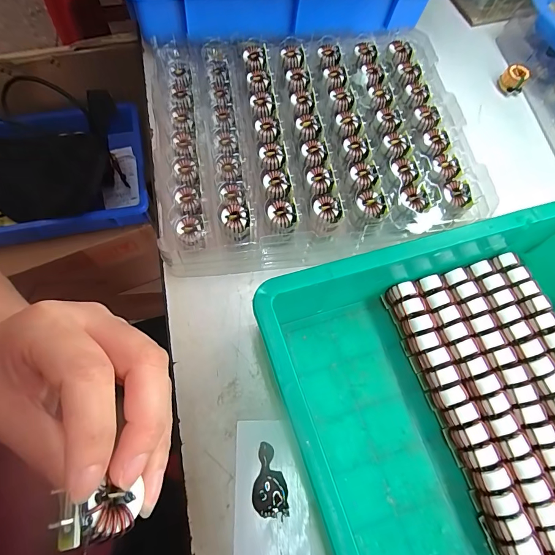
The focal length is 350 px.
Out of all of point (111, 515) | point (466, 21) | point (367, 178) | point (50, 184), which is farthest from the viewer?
point (50, 184)

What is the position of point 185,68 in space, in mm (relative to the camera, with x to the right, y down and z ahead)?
(-99, -225, 375)

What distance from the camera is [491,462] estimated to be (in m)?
0.255

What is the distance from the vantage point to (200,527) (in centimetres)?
25.5

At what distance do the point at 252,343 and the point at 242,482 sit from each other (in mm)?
107

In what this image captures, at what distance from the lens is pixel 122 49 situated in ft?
1.940

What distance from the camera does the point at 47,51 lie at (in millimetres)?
570

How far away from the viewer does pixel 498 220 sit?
0.898ft

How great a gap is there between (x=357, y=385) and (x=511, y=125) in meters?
0.379

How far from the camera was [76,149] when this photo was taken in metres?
0.578

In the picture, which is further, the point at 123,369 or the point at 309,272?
the point at 309,272

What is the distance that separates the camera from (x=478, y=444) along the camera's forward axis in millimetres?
259

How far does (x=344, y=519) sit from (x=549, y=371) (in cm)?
20.2

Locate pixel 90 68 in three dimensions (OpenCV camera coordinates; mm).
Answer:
(-324, -361, 603)

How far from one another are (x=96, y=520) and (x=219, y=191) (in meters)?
0.266

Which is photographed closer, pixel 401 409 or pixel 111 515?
pixel 111 515

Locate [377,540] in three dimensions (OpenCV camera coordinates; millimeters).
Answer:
(73, 193, 255)

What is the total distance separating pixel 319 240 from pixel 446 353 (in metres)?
0.140

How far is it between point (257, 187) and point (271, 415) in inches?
7.84

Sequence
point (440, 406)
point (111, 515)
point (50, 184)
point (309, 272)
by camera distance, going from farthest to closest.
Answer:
point (50, 184), point (440, 406), point (309, 272), point (111, 515)

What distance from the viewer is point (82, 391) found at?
0.385ft

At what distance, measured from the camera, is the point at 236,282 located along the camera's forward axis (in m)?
0.325
